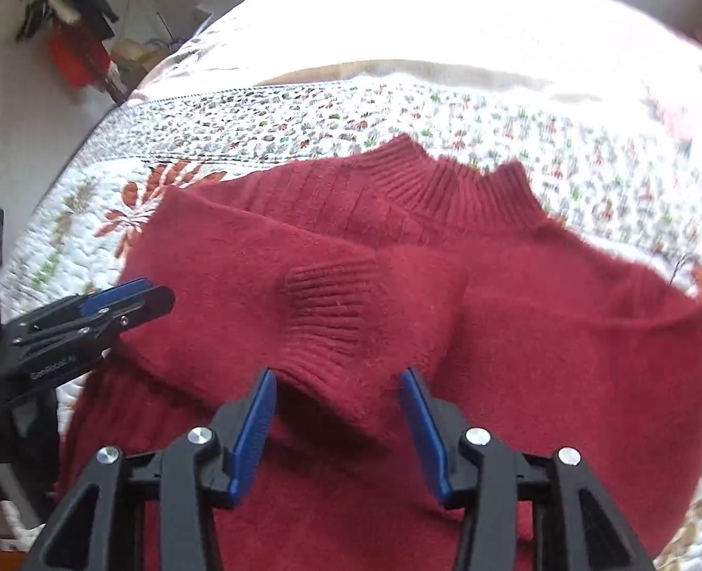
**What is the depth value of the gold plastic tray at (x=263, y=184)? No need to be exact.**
I don't see any gold plastic tray in this image.

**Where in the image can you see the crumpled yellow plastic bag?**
I can't answer that: there isn't a crumpled yellow plastic bag in the photo.

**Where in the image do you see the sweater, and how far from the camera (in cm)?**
(x=520, y=352), 18 centimeters

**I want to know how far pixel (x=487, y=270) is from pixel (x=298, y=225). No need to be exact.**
About 15 centimeters.

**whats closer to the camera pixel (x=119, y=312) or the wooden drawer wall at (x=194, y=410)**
I can't spot any wooden drawer wall.

